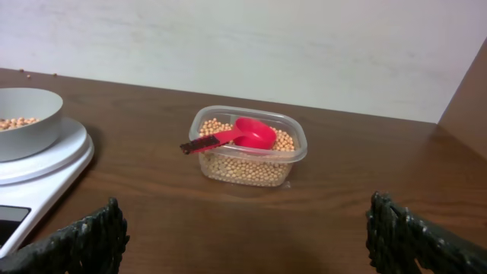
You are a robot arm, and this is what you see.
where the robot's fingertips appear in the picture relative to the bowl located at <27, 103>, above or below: Below.
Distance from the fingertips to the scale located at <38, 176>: 29.4cm.
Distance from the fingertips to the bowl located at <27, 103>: 37.9cm.
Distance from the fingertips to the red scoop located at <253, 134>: 26.0cm.
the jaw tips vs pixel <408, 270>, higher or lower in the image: Higher.
